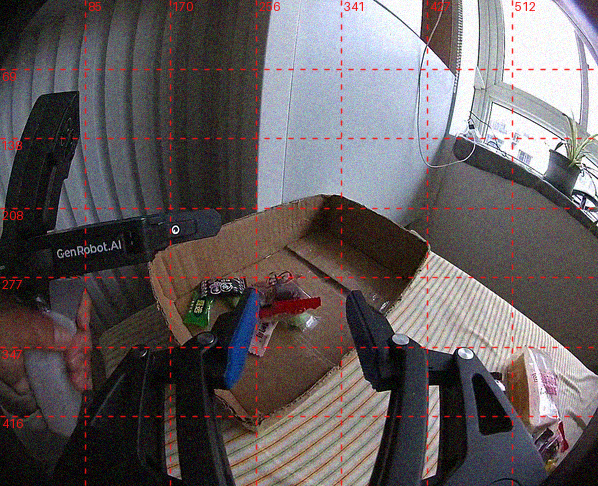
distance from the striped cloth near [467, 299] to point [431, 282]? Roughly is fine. ~62 mm
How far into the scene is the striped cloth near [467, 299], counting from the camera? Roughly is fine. ~245 mm
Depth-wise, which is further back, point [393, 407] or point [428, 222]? point [428, 222]
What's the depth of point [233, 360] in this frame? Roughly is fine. ~71 mm
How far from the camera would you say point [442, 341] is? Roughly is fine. ~195 mm
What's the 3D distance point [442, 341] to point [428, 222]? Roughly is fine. ~616 mm
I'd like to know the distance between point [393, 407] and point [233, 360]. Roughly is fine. ~55 mm
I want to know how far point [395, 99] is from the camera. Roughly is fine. ~330 mm
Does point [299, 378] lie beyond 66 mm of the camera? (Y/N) Y
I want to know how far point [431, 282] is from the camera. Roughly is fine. ~272 mm
